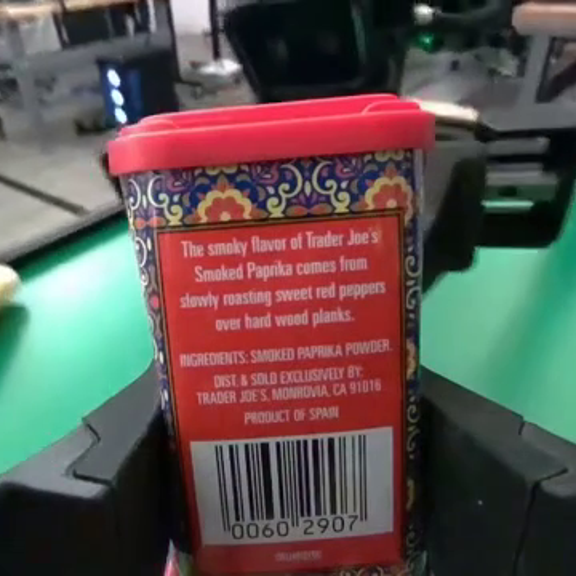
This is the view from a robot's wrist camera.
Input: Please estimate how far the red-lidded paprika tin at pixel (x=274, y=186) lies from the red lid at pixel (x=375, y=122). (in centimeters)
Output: Just about 1.5 cm.
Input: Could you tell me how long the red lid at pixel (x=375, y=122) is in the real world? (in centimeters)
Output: close to 4.3 cm
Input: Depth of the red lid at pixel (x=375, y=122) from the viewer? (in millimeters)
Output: The red lid at pixel (x=375, y=122) sits about 65 mm away.
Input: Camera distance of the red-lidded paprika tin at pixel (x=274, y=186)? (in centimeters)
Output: Maybe 6.8 cm.
